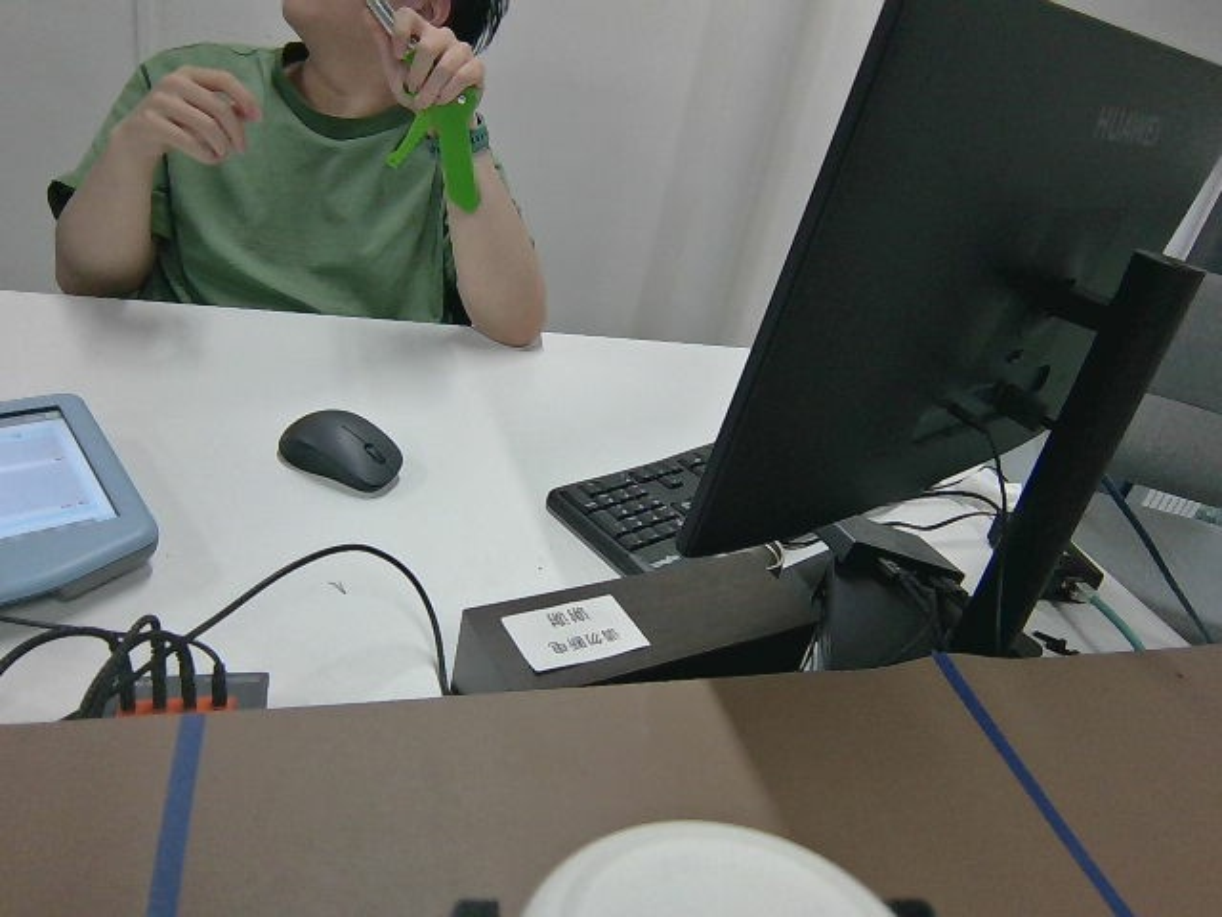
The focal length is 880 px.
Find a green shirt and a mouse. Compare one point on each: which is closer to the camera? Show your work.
Green shirt: pixel (302, 224), depth ≈ 101.2 cm
Mouse: pixel (340, 447), depth ≈ 73.3 cm
Compare the depths: 73.3 < 101.2
Closer: mouse
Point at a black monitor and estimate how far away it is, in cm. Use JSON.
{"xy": [1024, 144], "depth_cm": 46.6}
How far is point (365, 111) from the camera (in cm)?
99.7
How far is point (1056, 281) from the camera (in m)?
0.583
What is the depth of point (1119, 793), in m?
0.461
